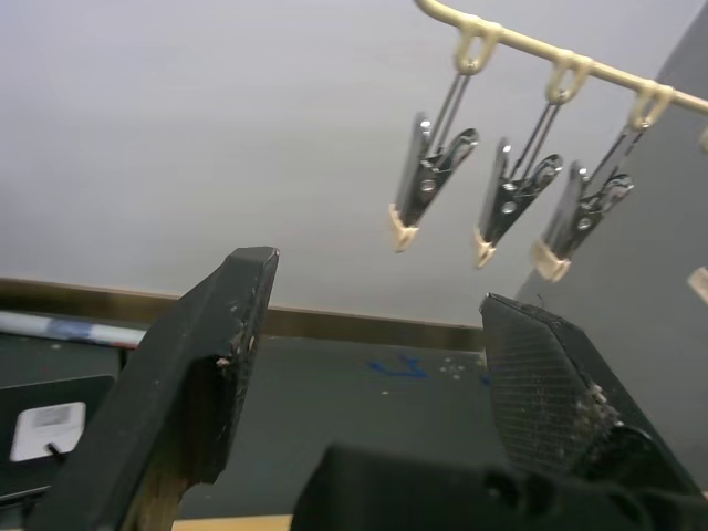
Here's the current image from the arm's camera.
> Give the 3D distance separating pixel 539,435 and pixel 158,462. Round it. Say it as you would aloud.
Six centimetres
> Camera distance of pixel 227,319? Round it. Say it as you would aloud.
Seven centimetres
> Give me the direct distance from pixel 155,482 to pixel 623,399. Round it. Say it as you would aloud.
Seven centimetres
> how far is pixel 628,415 from pixel 391,360 in real life
Round it. Say it as you would aloud.
Eighty-nine centimetres
> In this photo, does pixel 391,360 lie less than 40 centimetres from the point the shot was taken from?
No
> Give me the depth of pixel 539,435. Round it. Say it as you would aloud.
Eight centimetres
> What depth does the camera see pixel 623,399 at? Round it. Say it as you would aloud.
Seven centimetres
> Depth to pixel 155,482, please. Round it. Say it as you would aloud.
Six centimetres
